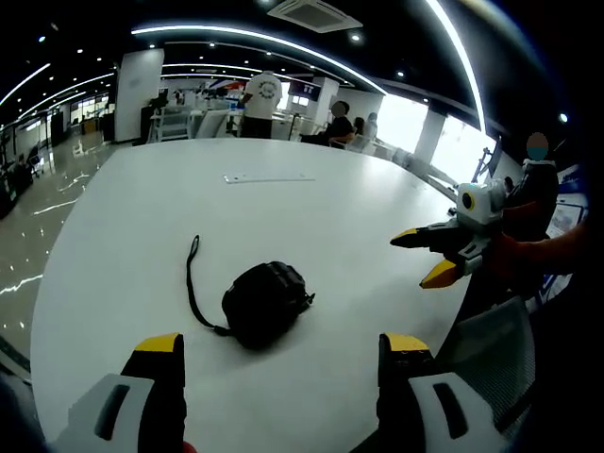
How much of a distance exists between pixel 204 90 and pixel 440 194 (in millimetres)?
5927

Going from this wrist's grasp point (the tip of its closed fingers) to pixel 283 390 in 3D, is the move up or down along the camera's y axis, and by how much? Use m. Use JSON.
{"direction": "down", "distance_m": 0.098}

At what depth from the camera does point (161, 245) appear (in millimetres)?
278

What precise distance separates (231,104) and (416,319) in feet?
17.967

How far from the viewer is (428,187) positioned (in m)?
1.274

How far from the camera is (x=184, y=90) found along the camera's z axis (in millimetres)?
3812

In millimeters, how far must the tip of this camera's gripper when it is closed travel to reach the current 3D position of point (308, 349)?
119

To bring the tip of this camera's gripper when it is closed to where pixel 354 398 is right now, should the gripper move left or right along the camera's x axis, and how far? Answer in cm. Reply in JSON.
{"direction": "right", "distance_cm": 6.7}

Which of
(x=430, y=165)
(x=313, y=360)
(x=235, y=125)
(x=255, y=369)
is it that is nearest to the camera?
(x=255, y=369)

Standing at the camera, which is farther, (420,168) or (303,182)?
(420,168)

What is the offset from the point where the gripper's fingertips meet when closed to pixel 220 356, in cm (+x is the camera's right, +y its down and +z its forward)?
(-8.0, 6.7, 6.4)

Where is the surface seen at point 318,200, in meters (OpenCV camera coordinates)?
(0.072, -0.101, 0.524)

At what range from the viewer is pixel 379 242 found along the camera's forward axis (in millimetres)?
430

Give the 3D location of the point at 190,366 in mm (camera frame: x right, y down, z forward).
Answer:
(-106, 134, 159)

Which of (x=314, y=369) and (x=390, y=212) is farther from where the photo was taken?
(x=390, y=212)

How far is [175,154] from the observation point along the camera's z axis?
0.617m

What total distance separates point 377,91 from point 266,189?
5913mm

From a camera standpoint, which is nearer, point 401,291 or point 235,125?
point 401,291

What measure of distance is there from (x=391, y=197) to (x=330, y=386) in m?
0.731

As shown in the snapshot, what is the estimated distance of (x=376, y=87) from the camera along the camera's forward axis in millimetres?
3924

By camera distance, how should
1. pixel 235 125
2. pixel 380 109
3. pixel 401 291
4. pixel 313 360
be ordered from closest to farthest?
1. pixel 313 360
2. pixel 401 291
3. pixel 235 125
4. pixel 380 109

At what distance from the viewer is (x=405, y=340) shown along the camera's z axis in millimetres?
87

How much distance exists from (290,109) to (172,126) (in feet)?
7.350

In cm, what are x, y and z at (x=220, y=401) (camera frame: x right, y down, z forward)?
(-7.0, 16.0, 13.9)

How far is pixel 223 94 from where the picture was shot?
4.380 m

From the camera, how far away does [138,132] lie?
337.7 centimetres

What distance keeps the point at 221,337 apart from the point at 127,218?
1.015 feet
